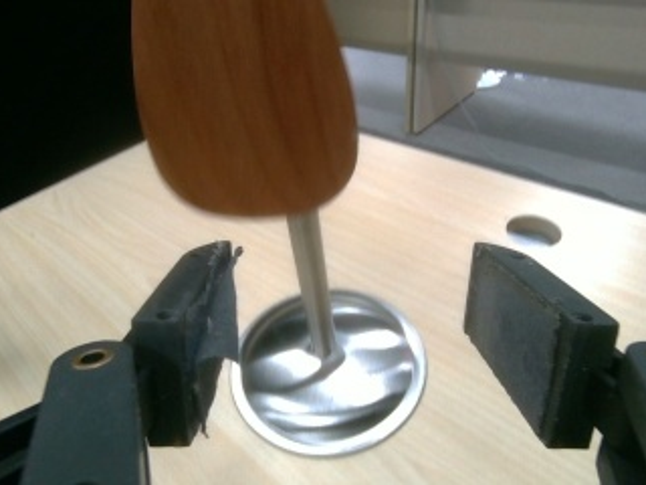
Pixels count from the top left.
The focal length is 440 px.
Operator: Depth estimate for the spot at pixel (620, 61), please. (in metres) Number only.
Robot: 1.480
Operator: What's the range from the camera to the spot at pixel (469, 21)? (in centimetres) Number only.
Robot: 168.8
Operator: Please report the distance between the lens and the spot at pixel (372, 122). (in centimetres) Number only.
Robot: 227.2
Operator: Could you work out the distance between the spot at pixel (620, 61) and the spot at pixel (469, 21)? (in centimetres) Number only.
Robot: 53.8
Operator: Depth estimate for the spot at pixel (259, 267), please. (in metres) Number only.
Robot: 0.422
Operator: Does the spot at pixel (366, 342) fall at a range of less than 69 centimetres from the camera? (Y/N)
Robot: Y.
